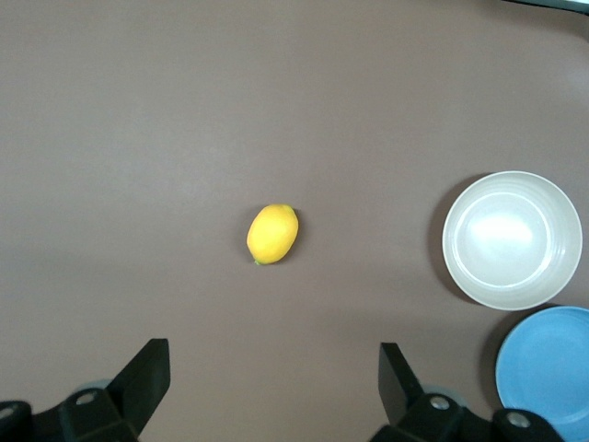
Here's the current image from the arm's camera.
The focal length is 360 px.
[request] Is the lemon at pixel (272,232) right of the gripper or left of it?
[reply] Going by the photo, left.
